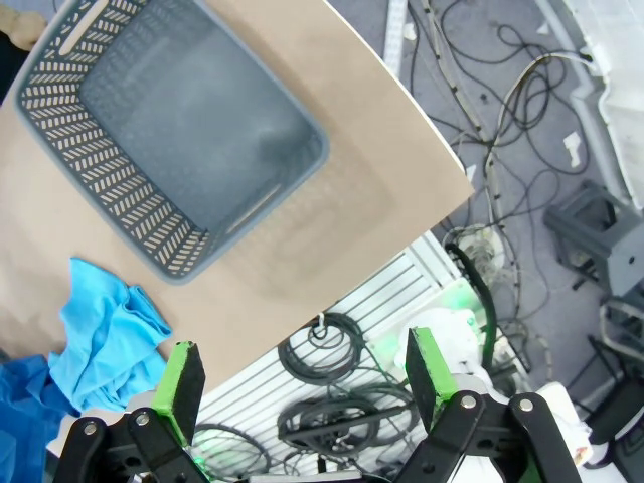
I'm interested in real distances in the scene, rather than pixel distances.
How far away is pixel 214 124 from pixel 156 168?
0.320 ft

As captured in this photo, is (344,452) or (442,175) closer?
(442,175)

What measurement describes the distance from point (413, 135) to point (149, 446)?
1.385 feet

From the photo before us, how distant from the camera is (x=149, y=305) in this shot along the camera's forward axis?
503 millimetres

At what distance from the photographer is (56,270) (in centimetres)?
49.0

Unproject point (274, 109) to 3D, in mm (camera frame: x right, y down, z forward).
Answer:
(-57, -167, 406)

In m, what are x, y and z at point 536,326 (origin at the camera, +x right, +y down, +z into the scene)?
(1.088, 0.381, 1.612)

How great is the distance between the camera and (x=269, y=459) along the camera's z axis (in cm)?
88.1

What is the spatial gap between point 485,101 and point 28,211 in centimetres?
140.5

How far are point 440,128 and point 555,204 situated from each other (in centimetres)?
65.3

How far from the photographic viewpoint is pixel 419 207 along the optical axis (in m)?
0.460

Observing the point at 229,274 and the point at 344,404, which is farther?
the point at 344,404

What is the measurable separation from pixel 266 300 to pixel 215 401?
434 millimetres

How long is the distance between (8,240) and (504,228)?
63.41 inches

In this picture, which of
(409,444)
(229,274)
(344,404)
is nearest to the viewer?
(229,274)

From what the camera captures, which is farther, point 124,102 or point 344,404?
point 344,404

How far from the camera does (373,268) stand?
1.619ft

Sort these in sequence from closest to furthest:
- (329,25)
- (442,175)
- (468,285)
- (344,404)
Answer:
1. (329,25)
2. (442,175)
3. (468,285)
4. (344,404)

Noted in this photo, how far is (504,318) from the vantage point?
1.578 meters

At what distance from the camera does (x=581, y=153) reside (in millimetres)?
1276

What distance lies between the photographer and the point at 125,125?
0.406 m

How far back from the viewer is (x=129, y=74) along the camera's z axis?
0.380 meters

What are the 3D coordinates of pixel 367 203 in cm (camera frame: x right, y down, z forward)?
(5.7, -6.0, 45.8)
